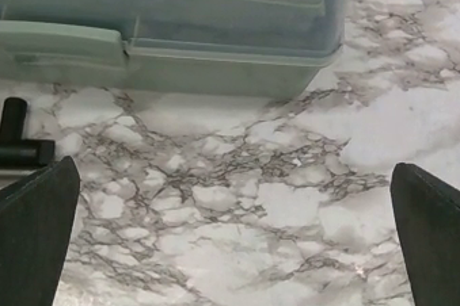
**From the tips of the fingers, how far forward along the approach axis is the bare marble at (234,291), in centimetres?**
9 cm.

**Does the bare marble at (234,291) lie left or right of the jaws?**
Left.

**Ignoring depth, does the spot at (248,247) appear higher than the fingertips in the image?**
No.

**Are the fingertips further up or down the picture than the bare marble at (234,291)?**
Up.

